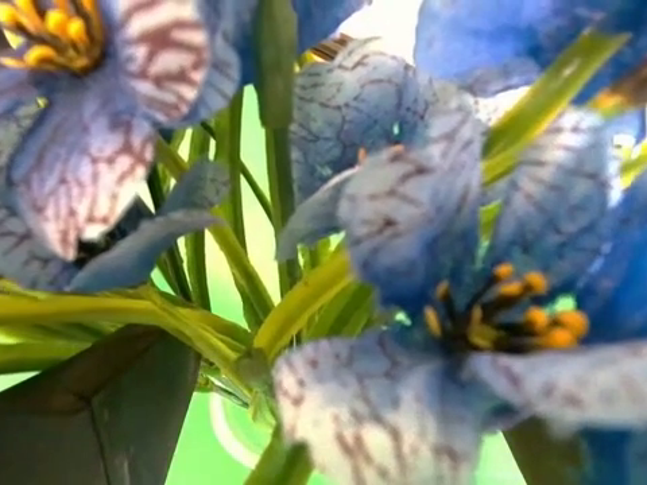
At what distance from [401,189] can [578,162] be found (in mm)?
32

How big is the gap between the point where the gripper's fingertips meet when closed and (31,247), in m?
0.07

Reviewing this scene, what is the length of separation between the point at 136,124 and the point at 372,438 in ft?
0.21

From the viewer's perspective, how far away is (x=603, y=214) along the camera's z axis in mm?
79

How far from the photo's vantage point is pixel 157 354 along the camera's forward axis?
75 mm

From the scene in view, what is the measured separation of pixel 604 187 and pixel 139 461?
0.299ft

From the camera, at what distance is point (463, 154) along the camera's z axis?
0.08m

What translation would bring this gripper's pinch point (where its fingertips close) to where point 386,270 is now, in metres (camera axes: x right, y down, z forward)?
(0.010, -0.013, -0.033)

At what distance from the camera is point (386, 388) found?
0.07 metres

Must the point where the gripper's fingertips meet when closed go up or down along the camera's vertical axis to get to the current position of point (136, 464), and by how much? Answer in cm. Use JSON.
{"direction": "down", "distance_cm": 1.9}

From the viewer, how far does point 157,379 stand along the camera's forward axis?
75 mm

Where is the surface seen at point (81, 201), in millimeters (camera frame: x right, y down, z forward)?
(-43, -7, 74)

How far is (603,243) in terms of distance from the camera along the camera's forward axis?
80 millimetres

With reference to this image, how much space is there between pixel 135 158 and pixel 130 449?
0.05 metres

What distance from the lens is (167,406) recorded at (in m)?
0.08

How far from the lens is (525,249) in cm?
8.3

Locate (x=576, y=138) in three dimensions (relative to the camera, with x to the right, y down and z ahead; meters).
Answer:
(0.044, -0.018, 0.080)

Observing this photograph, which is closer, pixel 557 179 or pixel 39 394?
pixel 39 394

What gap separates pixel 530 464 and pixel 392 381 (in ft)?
0.12

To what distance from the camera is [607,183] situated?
0.08 m

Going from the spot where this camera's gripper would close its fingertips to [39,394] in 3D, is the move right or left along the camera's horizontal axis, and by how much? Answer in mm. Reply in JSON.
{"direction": "left", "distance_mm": 39}

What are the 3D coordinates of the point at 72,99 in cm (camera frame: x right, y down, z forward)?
(-4.7, -2.7, 7.6)

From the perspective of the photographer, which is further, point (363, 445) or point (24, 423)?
point (363, 445)
